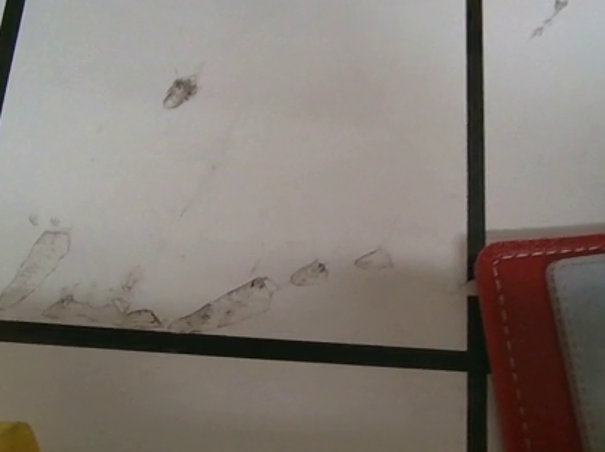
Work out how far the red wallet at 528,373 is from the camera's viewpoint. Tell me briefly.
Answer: Maybe 10.5 cm.
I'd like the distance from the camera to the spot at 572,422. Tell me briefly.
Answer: Around 10.3 cm.
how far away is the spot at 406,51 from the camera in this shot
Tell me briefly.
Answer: Approximately 12.7 cm.
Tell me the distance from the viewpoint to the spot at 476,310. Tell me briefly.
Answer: I'd say 11.3 cm.
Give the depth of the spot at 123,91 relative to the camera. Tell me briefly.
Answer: 12.1 cm or so.
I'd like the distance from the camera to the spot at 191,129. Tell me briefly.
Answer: I'd estimate 12.0 cm.
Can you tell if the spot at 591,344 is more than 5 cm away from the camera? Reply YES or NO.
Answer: YES
